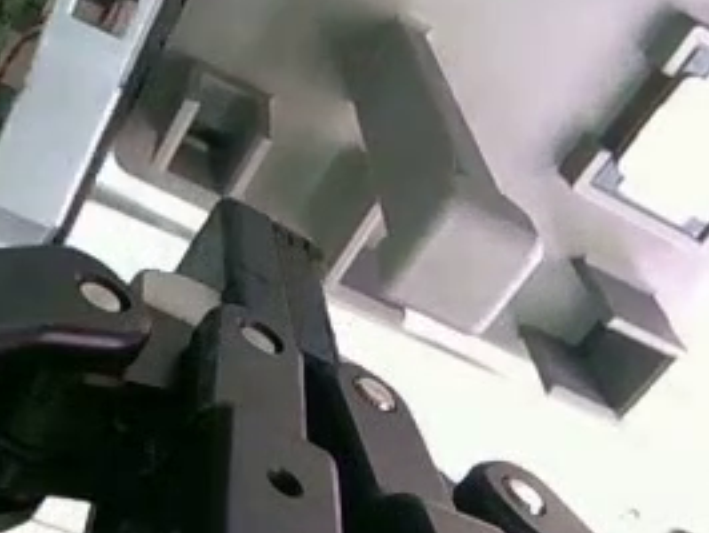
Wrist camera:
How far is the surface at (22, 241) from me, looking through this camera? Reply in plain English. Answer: The distance between the lens and the surface at (22, 241) is 20.9 cm.
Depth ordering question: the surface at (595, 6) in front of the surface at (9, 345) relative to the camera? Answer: No.
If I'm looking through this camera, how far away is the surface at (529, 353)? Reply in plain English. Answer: From the lens, the surface at (529, 353) is about 42.7 cm away.
